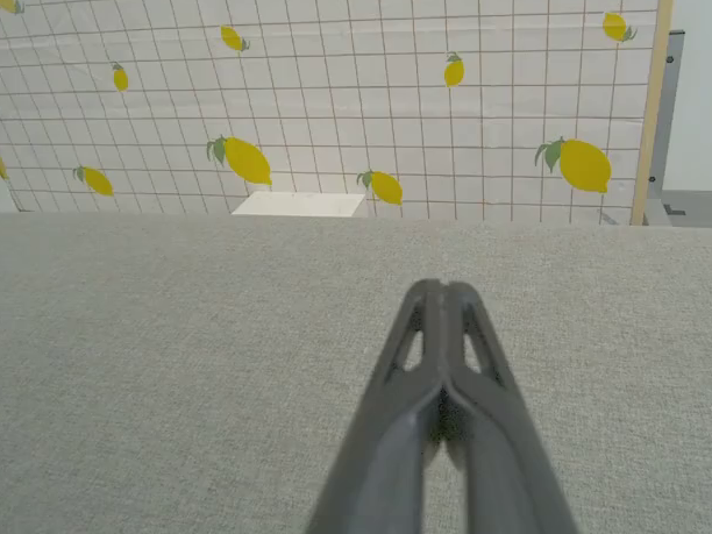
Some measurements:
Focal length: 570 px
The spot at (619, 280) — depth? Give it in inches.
13.3in
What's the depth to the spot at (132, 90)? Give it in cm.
104.2cm
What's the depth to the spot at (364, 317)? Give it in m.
0.342m
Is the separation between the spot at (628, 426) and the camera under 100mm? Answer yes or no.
No
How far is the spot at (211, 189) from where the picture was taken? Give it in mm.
1113mm
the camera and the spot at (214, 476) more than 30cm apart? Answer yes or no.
No
